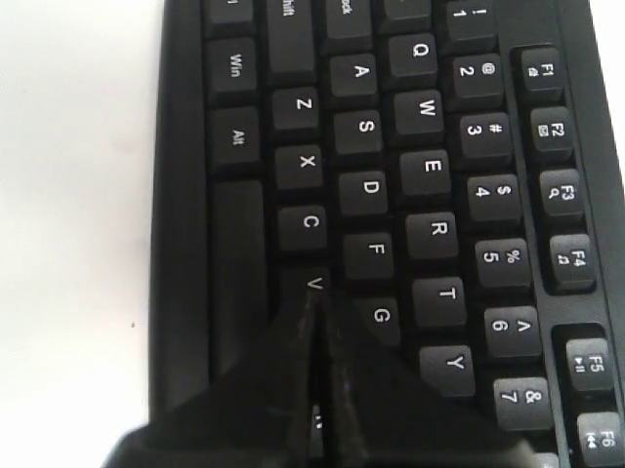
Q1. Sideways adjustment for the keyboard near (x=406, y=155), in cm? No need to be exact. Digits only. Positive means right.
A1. +3

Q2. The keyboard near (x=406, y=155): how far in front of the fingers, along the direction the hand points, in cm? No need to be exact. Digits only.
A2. 4

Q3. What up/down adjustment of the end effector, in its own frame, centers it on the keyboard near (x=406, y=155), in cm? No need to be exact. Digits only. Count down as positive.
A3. -4

